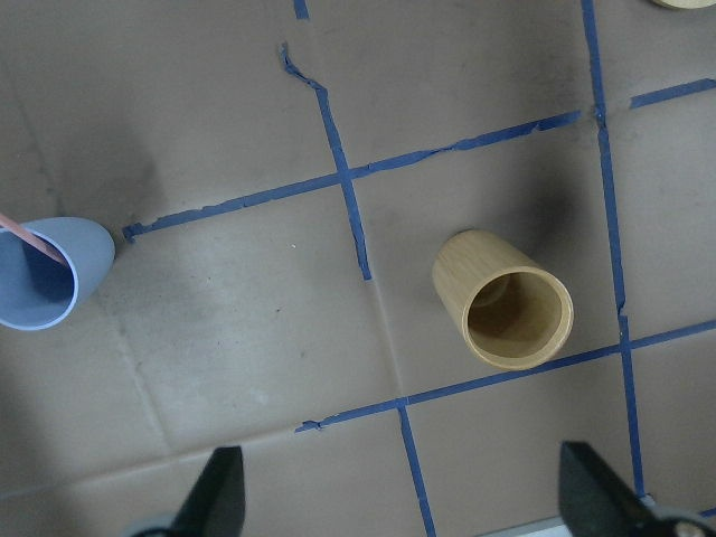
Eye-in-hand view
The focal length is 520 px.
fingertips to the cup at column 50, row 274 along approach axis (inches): 11.5
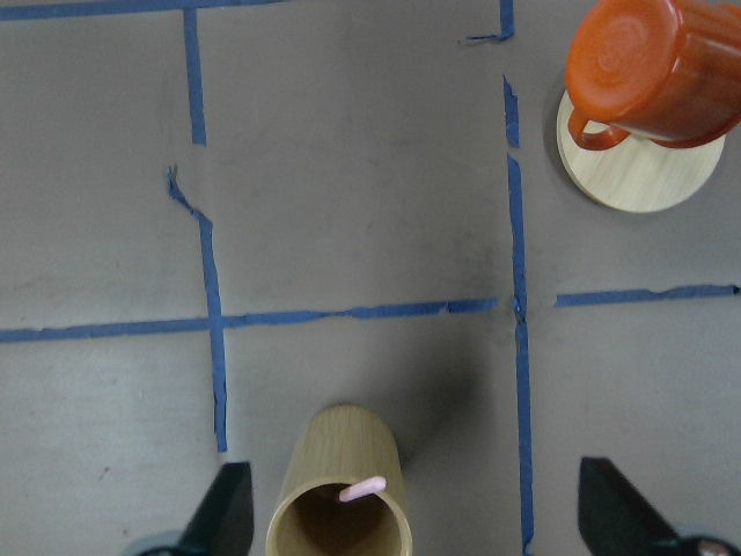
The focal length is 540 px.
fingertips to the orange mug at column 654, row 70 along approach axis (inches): 4.0
